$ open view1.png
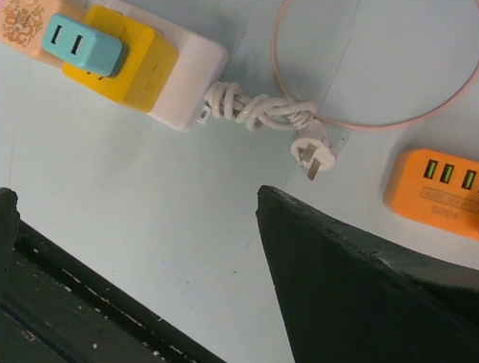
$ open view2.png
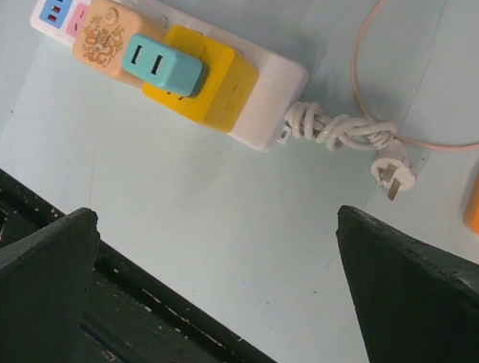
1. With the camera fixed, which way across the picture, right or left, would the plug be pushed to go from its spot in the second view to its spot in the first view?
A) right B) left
B)
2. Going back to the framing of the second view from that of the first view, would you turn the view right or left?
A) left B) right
A)
